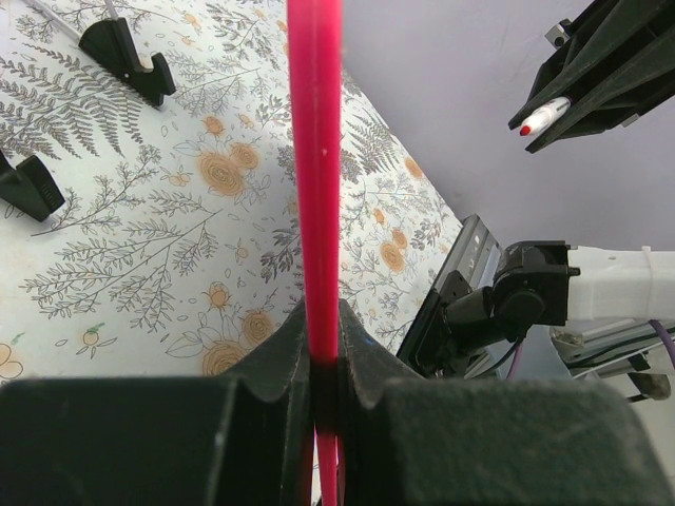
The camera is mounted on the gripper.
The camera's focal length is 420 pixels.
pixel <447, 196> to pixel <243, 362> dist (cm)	68.1
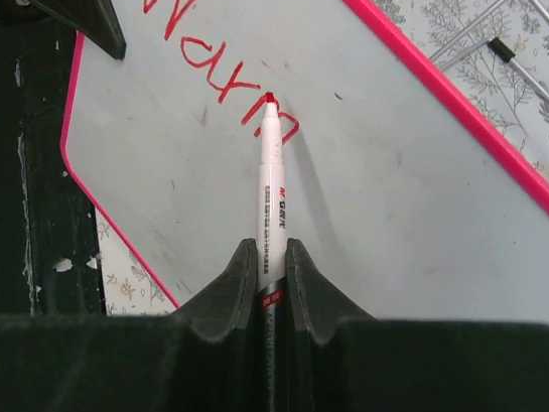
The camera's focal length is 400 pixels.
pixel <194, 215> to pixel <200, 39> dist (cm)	11.1
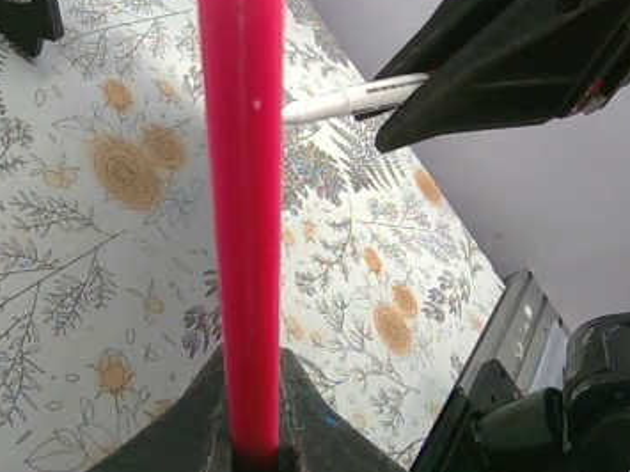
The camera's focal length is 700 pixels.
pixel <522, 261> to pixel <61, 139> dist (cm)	52.7
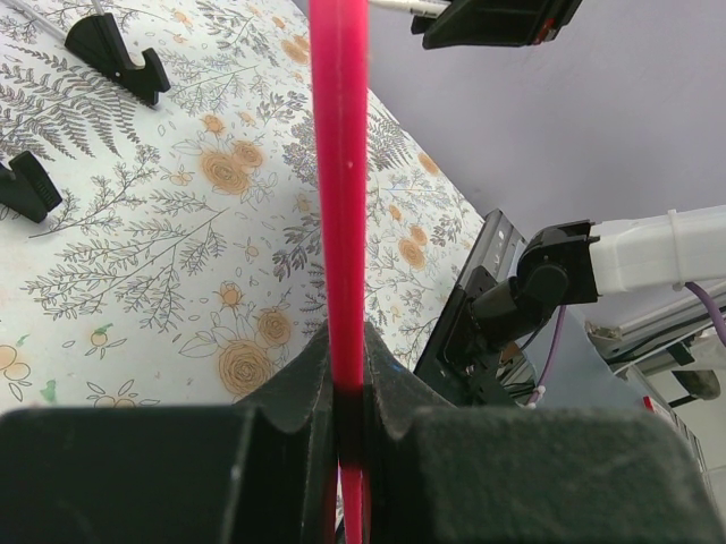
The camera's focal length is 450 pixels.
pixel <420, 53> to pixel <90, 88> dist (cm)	49.1
